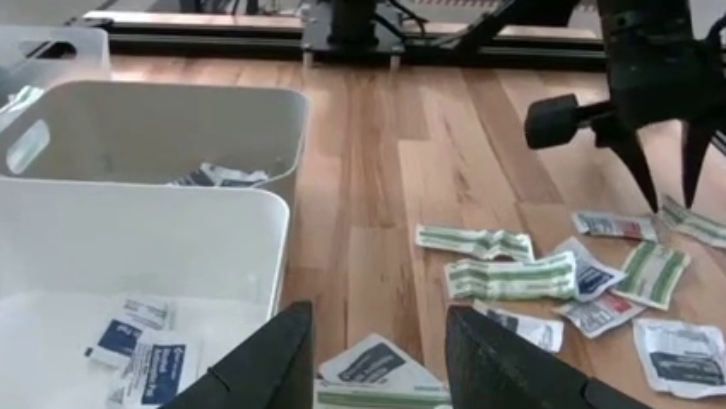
Question: Which side of the fingers is the dark blue label at (166, 363) on, and how far over?
Options: 10.3 cm right | 10.3 cm left
Answer: 10.3 cm left

Question: tool tip to the small packet at (680, 348), in tool frame
Options: 19.0 cm left, then 11.4 cm down, then 18.7 cm forward | 19.0 cm right, then 11.4 cm up, then 18.7 cm forward | 19.0 cm right, then 11.4 cm down, then 18.7 cm forward | 19.0 cm left, then 11.4 cm up, then 18.7 cm forward
Answer: 19.0 cm right, then 11.4 cm down, then 18.7 cm forward

Question: For alignment with the dark blue label at (166, 363), how much vertical motion in the tool frame does the gripper need?
Options: 10.7 cm down | 10.7 cm up
Answer: 10.7 cm down

